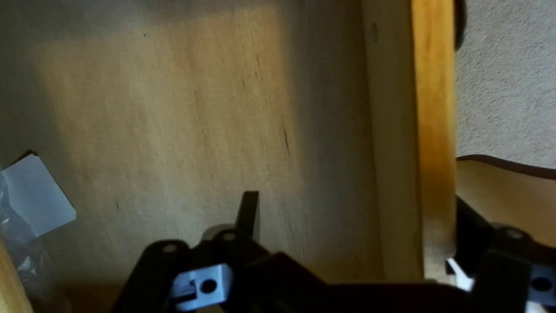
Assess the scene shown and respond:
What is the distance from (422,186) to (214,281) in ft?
0.259

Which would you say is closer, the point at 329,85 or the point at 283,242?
the point at 329,85

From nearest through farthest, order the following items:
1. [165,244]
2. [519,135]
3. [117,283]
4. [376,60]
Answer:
[165,244], [376,60], [117,283], [519,135]

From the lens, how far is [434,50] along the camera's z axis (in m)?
0.110

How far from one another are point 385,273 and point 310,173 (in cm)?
9.3

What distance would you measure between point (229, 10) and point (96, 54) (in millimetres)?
102

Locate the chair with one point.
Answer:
(518, 195)

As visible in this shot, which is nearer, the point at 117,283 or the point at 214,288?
the point at 214,288

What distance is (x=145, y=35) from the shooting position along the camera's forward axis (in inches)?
9.44

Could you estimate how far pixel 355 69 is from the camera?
22.8 cm

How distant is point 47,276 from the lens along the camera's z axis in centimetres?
30.1

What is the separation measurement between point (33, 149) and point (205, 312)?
0.189 m

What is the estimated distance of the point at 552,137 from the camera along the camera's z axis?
2.571 ft

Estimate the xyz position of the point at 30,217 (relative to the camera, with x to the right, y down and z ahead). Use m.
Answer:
(-0.205, 0.050, 0.289)

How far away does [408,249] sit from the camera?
14.9 centimetres

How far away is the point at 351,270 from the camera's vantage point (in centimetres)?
26.8

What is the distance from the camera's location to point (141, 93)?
25.1cm

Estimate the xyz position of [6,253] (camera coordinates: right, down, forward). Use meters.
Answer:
(-0.101, 0.036, 0.130)
